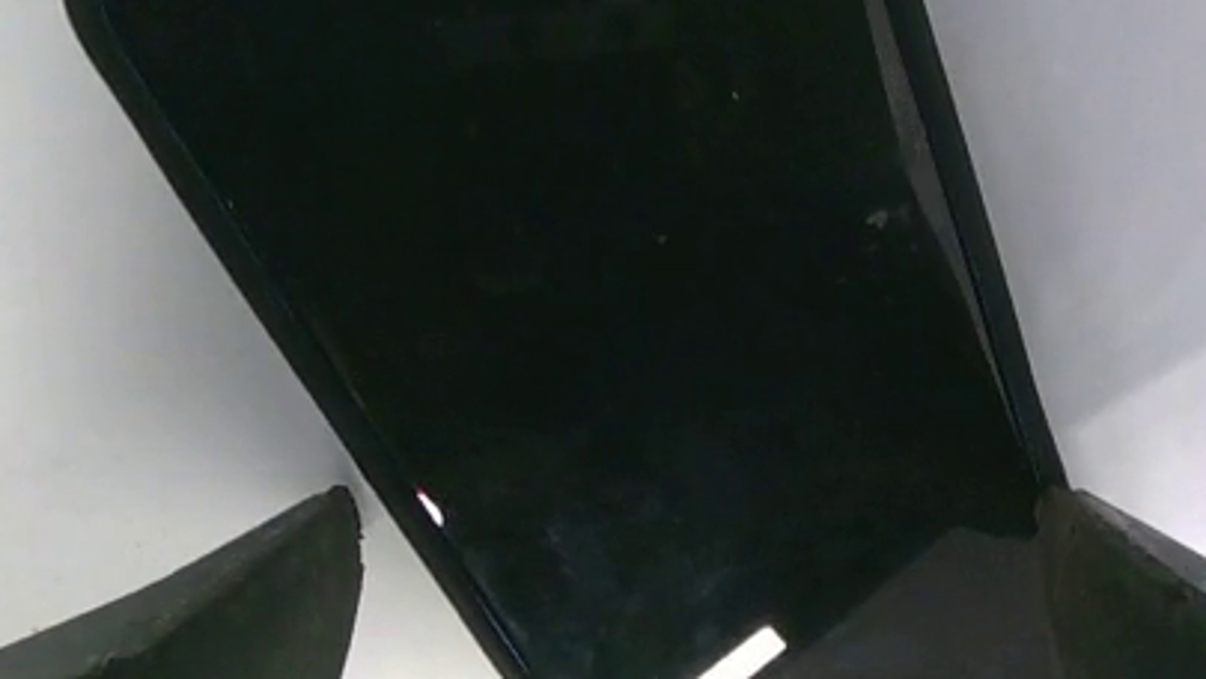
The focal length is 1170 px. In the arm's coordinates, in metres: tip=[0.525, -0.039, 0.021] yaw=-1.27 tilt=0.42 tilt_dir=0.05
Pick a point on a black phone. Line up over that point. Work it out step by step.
Black phone: at (507, 25)
Spot straight below the gripper: (691, 516)
Offset right in the image ≈ -0.018 m
Offset up in the image ≈ 0.063 m
Image right, in the arm's axes = (cos(yaw), sin(yaw)) = (cos(-1.27), sin(-1.27)) = (0.296, -0.955)
Image up, in the arm's axes = (-sin(yaw), cos(yaw)) = (0.955, 0.296)
Move = offset right * image right + offset up * image up = -0.018 * (0.296, -0.955) + 0.063 * (0.955, 0.296) = (0.055, 0.036) m
New position = tip + move = (0.525, -0.039) + (0.055, 0.036) = (0.580, -0.003) m
Distance to move = sqrt(0.055^2 + 0.036^2) = 0.066 m
Lined up before the move (within 0.02 m)? 0.066 >= 0.02, so no
